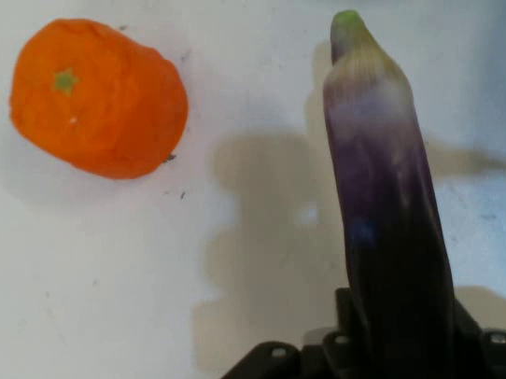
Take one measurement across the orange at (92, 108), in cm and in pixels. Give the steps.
Actual span ≈ 5.2 cm
Opposite edges: (67, 161), (128, 38)
Apparent span = sqrt((128 - 67)^2 + (161 - 38)^2) = 137 px
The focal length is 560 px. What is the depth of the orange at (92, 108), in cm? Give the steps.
Depth = focal length * actual span / apparent span = 560 * 5.2 / 137 = 21.3 cm
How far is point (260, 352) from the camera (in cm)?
13.6
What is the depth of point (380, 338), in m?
0.145
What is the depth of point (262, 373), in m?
0.124
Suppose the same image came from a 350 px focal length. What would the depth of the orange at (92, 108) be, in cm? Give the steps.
Depth = focal length * actual span / apparent span = 350 * 5.2 / 137 = 13.3 cm
